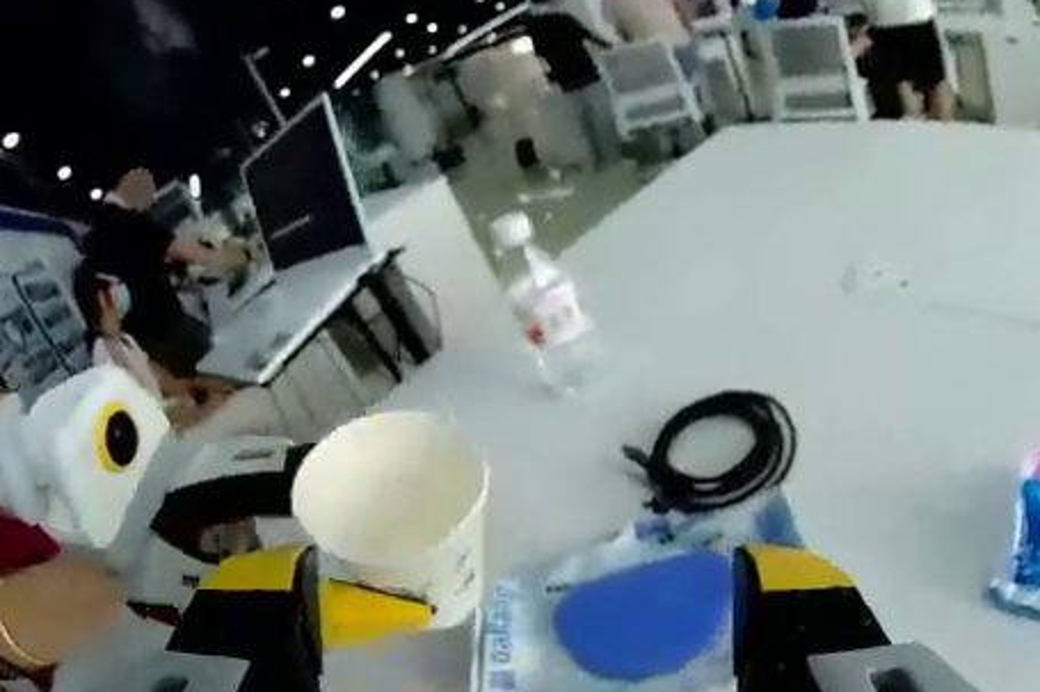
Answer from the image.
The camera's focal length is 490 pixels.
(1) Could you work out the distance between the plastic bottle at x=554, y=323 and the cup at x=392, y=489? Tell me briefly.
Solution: My estimate is 10.0 in.
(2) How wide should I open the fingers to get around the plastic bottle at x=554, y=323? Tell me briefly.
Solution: About 2.1 in.
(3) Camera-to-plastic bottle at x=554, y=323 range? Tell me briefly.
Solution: Roughly 16.1 in from the viewpoint.
